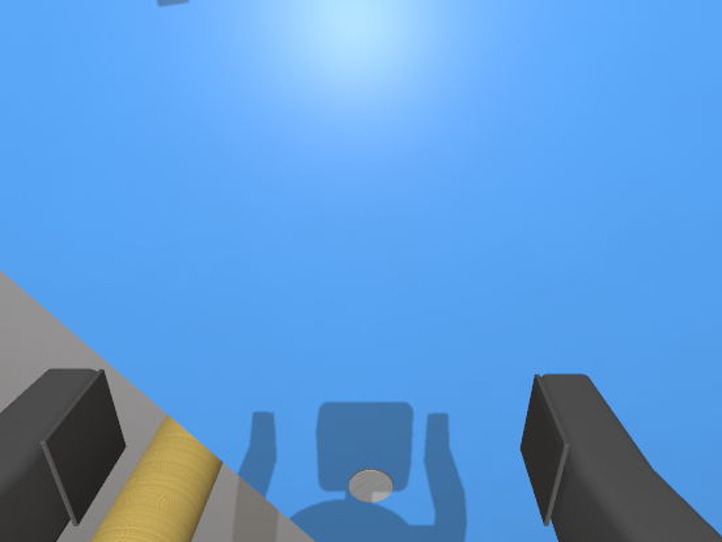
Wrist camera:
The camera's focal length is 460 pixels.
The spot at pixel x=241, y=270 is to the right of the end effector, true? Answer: No.
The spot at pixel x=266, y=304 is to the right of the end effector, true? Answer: No.
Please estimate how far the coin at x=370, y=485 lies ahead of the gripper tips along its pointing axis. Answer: I'd say 119 millimetres.
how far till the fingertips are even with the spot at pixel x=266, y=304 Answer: Estimated 126 millimetres.
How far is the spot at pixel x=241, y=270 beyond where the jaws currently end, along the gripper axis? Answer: 127 millimetres in the pointing direction.
